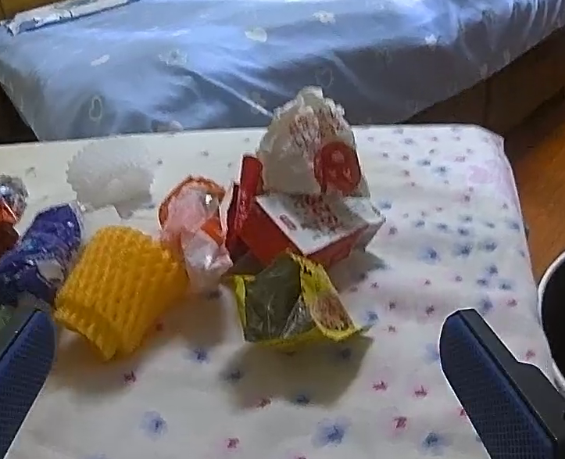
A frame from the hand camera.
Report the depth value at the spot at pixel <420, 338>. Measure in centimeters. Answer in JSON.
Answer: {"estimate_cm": 25.7}
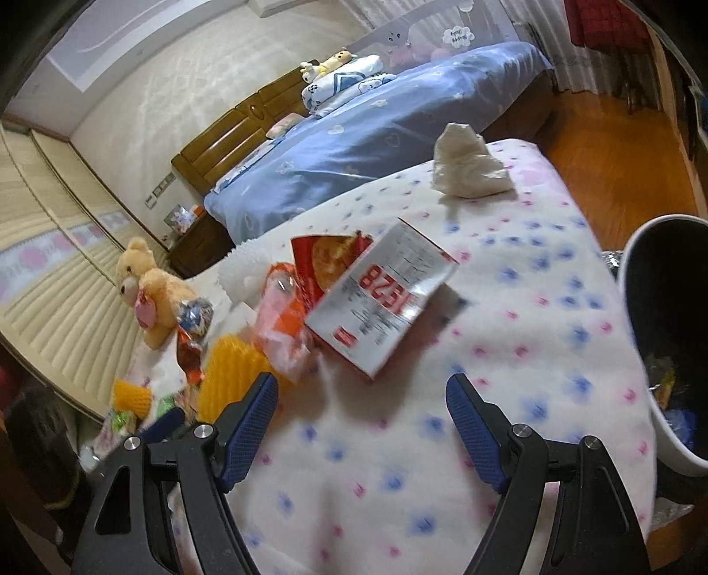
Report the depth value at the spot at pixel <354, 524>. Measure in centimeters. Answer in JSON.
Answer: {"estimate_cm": 10.9}
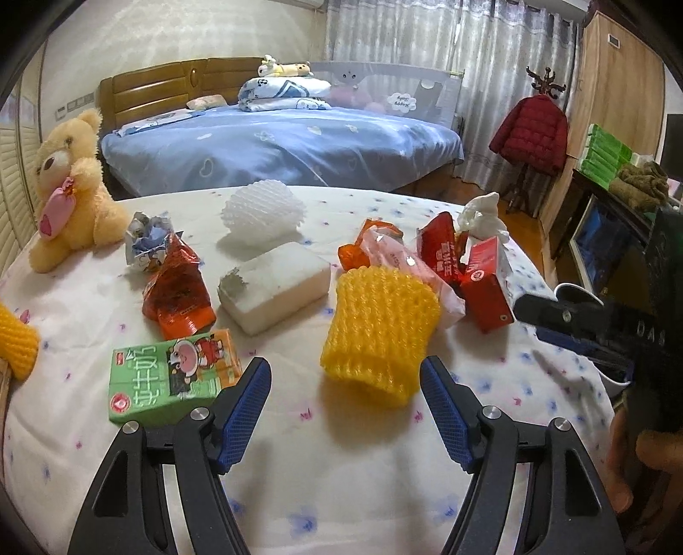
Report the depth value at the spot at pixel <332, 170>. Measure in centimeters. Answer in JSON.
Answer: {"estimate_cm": 62.9}
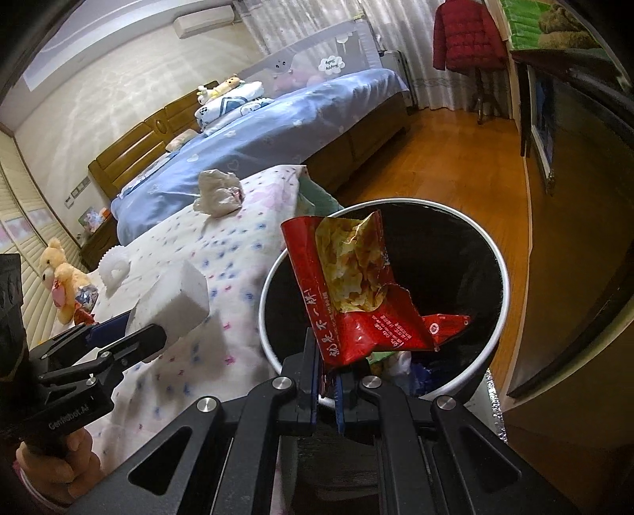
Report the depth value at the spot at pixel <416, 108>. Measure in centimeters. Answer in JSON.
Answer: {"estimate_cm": 181.0}
